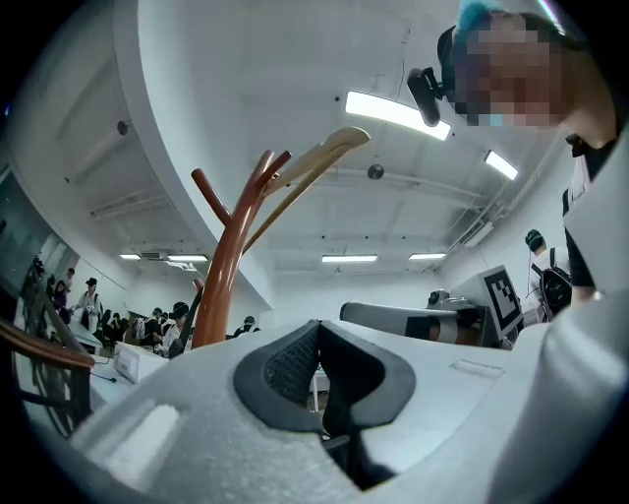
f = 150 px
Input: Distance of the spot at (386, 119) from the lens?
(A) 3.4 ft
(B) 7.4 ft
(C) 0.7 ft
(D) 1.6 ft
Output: A
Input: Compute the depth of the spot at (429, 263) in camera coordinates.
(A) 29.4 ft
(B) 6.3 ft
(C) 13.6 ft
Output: C
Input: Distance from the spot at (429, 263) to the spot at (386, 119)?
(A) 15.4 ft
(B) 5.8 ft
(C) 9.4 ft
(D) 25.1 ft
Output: A
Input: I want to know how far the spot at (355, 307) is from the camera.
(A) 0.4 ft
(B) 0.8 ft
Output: A
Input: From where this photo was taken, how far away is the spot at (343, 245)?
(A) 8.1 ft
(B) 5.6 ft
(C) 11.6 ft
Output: C
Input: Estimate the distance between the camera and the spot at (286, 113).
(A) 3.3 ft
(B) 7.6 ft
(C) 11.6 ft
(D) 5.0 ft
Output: D
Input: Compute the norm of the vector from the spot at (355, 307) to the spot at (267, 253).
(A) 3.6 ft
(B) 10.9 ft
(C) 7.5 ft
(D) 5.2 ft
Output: B
